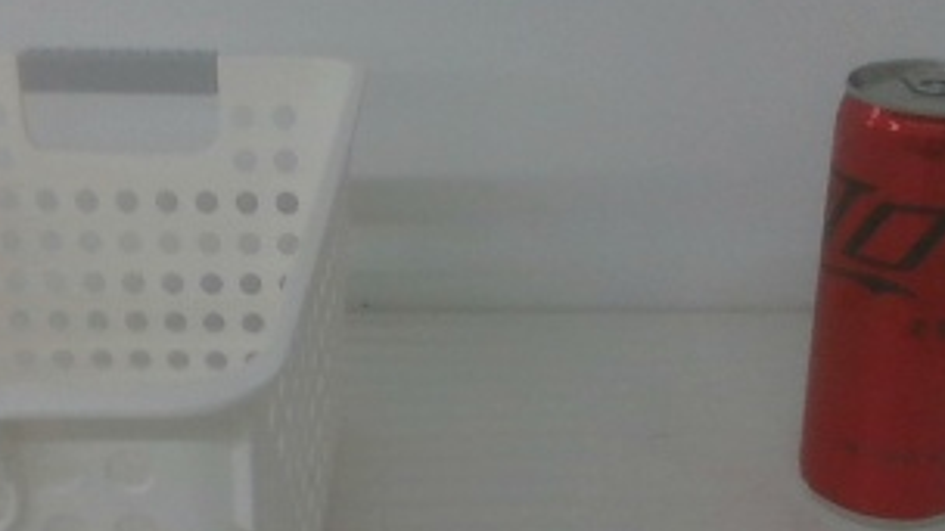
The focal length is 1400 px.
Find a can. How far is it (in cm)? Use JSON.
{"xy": [915, 290], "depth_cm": 42.3}
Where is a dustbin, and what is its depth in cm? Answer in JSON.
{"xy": [150, 253], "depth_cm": 54.0}
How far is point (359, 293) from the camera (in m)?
0.65
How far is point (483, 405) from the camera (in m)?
0.56
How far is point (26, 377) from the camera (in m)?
0.56
